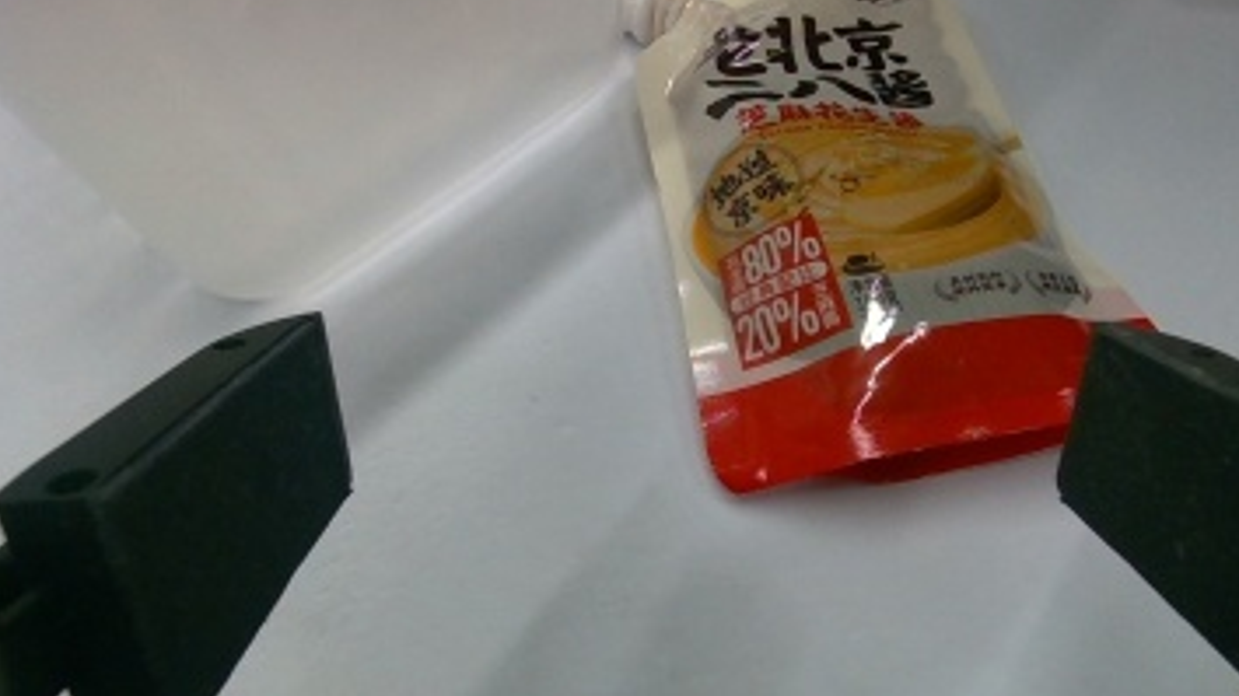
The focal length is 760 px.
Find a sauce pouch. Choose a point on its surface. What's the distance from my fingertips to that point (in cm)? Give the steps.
Where the fingertips would meet: pixel (718, 377), depth ≈ 11.2 cm
Sauce pouch: pixel (866, 222), depth ≈ 15.7 cm
Forward = object depth - fingertip depth = 15.7 - 11.2 = 4.5 cm
Right of the fingertips ≈ 3.5 cm
Down from the fingertips ≈ -3.1 cm
Total distance = √(forward² + right² + down²) = √(4.5² + 3.5² + (-3.1)²) = 6.5 cm
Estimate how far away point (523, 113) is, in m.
0.196
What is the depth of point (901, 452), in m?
0.135
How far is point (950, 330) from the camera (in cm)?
14.1
